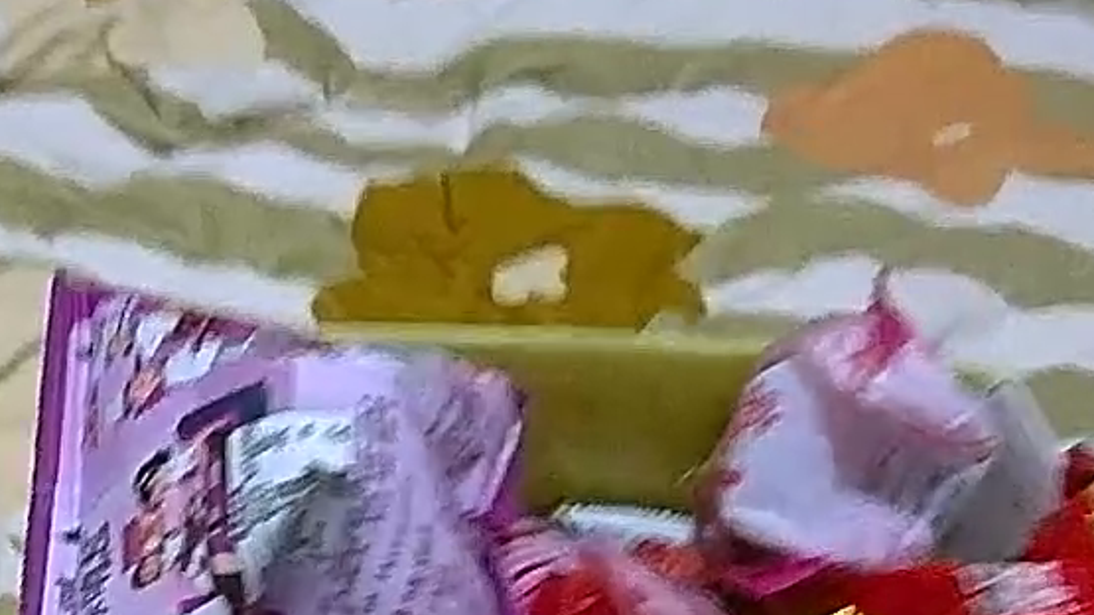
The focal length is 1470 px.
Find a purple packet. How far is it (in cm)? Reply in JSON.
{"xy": [257, 513], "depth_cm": 26.5}
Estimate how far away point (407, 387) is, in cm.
29.4
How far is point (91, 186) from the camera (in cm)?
95.3
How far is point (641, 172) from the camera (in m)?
0.994
